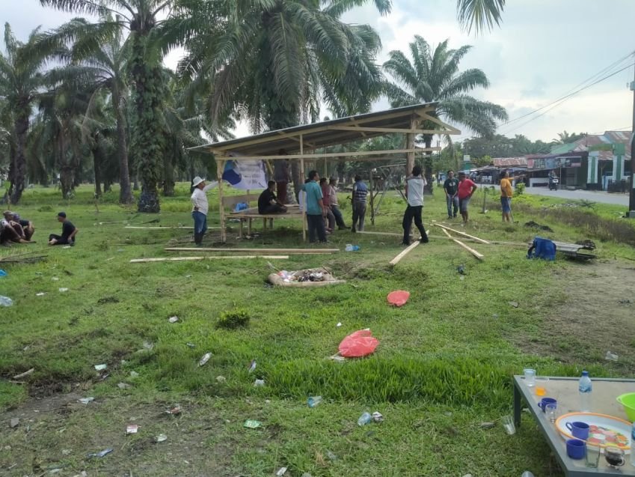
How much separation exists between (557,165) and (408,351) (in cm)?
5177

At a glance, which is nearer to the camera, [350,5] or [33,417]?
[33,417]

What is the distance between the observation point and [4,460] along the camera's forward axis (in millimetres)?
3260

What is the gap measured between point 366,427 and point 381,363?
906mm

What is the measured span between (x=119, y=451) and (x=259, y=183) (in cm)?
1100

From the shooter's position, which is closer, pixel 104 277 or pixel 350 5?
pixel 104 277

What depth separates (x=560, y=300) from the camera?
19.8 feet

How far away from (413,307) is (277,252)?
456cm

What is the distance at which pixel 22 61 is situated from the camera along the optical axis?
61.7 feet

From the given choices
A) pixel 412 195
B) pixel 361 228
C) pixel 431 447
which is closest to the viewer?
pixel 431 447

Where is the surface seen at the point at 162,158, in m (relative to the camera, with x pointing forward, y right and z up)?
(20.34, -6.58, 3.40)

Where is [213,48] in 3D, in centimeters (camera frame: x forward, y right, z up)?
(1398, -304, 555)

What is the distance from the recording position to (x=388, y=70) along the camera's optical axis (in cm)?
3014

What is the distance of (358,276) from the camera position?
7.97 meters

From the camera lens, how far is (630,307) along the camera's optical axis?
18.9 ft

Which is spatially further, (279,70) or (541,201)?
(541,201)

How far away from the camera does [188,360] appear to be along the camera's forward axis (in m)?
4.68

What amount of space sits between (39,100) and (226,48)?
19.5 metres

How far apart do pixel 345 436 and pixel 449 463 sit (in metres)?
0.72

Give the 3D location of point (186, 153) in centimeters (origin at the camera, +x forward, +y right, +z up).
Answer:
(3196, -874, 564)

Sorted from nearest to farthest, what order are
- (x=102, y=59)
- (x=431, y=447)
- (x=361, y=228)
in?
(x=431, y=447), (x=361, y=228), (x=102, y=59)

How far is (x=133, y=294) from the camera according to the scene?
7.28 meters

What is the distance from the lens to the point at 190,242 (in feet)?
39.5
